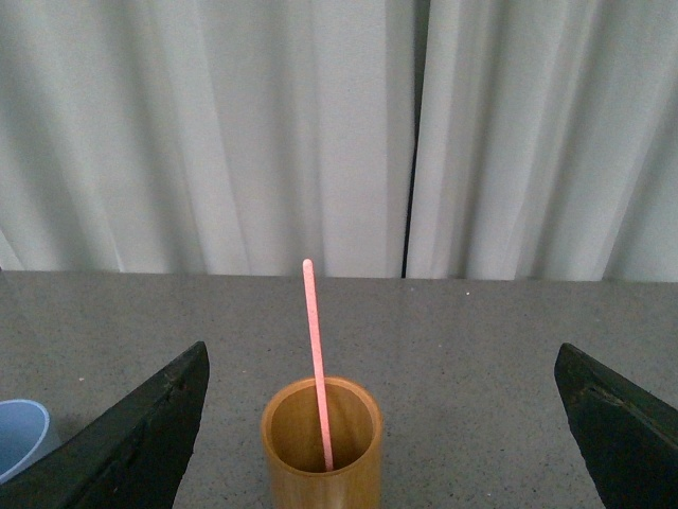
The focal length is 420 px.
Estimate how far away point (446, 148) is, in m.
0.559
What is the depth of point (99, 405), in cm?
45.8
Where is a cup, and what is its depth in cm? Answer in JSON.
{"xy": [302, 485], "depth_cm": 25.0}
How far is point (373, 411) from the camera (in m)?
0.285
